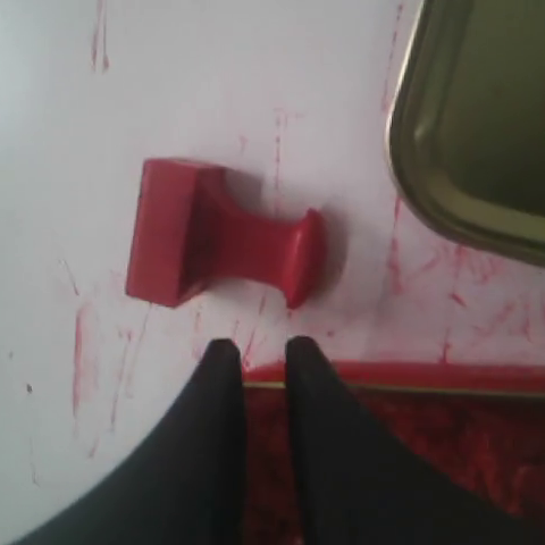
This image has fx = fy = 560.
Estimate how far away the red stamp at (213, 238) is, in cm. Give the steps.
Actual span: about 5.5 cm
Opposite edges: (135, 227), (326, 256)
Span in pixels = sqrt((326 - 135)^2 + (256 - 227)^2) = 193 px
Depth = focal length * actual span / span in pixels = 560 * 5.5 / 193 = 16.0 cm
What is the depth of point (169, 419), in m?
0.089
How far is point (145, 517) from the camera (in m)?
0.064
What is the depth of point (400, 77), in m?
0.146
